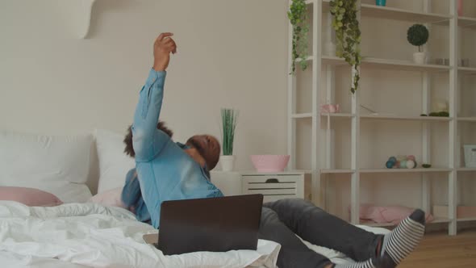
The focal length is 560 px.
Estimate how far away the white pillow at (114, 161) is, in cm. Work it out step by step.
Endpoints: (108, 130), (112, 189)
True span ≈ 35.2 cm
Span in pixels = √((112 − 108)² + (189 − 130)²) = 59 px
Distance from the camera = focal length × true span ÷ span in pixels = 560 × 35.2 ÷ 59 = 334.1 cm
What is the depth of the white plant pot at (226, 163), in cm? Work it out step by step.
Endpoints: (227, 155), (227, 171)
True span ≈ 10.7 cm
Span in pixels = 171 − 155 = 16 px
Distance from the camera = focal length × true span ÷ span in pixels = 560 × 10.7 ÷ 16 = 374.5 cm
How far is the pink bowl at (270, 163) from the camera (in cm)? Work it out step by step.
Endpoints: (251, 161), (288, 161)
True span ≈ 24.5 cm
Span in pixels = 288 − 251 = 37 px
Distance from the camera = focal length × true span ÷ span in pixels = 560 × 24.5 ÷ 37 = 370.8 cm
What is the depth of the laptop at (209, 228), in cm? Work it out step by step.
Endpoints: (158, 228), (260, 221)
True span ≈ 32.6 cm
Span in pixels = √((260 − 158)² + (228 − 221)²) = 102 px
Distance from the camera = focal length × true span ÷ span in pixels = 560 × 32.6 ÷ 102 = 179.0 cm
